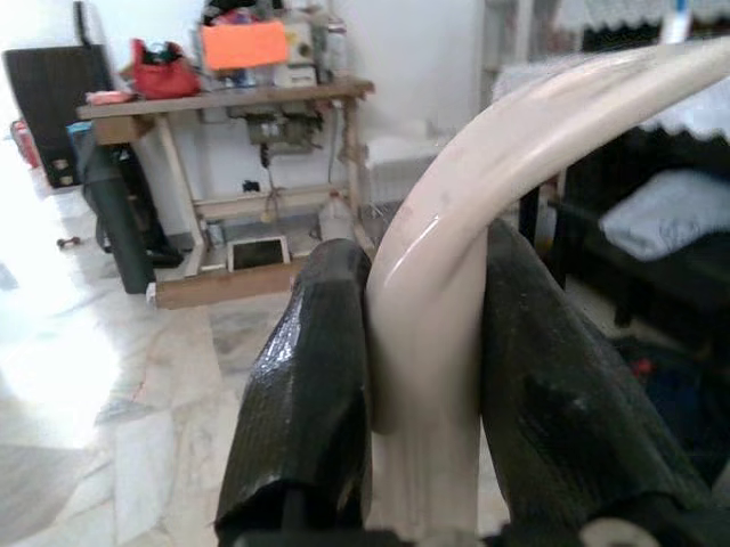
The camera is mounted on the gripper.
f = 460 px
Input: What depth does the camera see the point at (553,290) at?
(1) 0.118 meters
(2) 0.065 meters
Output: 2
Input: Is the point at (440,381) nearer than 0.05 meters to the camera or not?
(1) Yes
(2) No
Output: 2
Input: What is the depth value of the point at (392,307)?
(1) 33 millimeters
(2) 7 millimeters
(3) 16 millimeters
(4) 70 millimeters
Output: 4
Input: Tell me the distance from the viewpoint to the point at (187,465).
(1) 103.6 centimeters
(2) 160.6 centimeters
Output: 1
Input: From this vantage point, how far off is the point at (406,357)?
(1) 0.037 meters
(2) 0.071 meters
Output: 2
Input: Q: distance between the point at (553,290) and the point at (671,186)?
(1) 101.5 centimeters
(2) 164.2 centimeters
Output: 1
